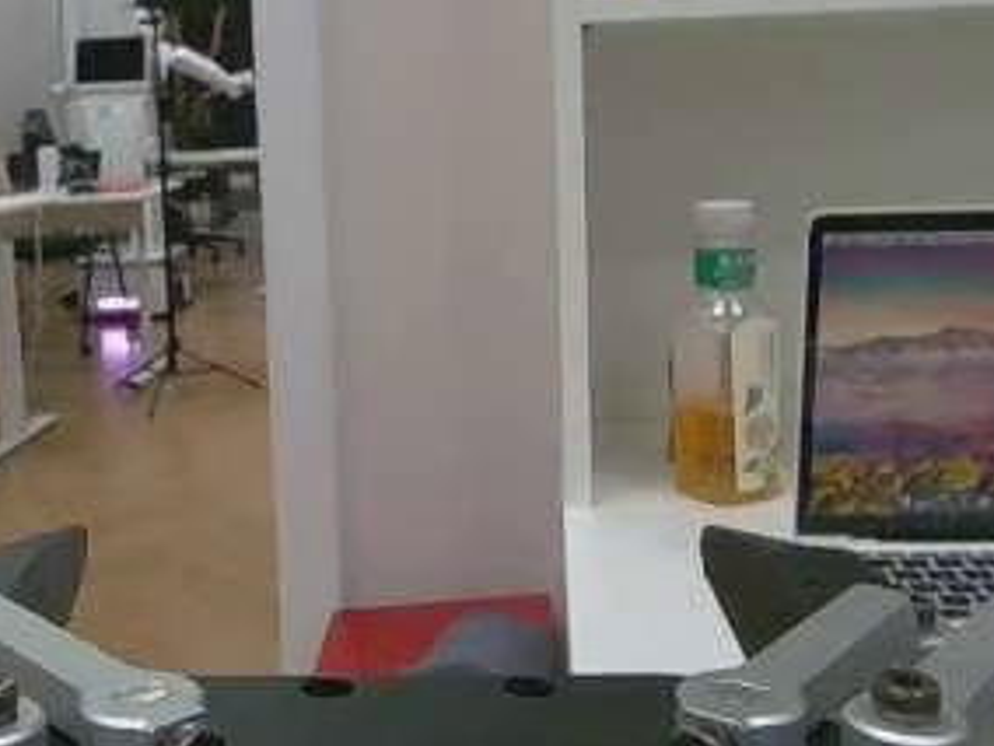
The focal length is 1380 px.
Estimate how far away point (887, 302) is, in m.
0.769
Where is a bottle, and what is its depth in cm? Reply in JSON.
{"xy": [729, 341], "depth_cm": 91.0}
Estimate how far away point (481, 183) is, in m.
1.166
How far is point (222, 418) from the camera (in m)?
4.295
